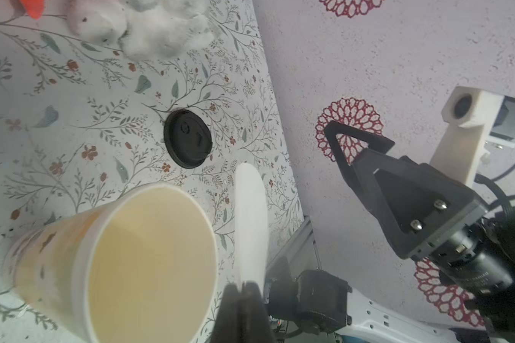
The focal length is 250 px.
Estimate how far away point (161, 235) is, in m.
0.19
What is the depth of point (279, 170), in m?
0.68
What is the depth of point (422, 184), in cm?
18.0
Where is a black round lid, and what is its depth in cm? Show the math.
Pixel: (187, 135)
Opposite edges: (170, 114), (203, 161)
Size in the image = sqrt((203 - 170)**2 + (161 - 114)**2) = 57 px
Actual size ~ 8.7 cm
Depth = focal length * actual size / size in the image = 250 * 8.7 / 57 = 38.2 cm
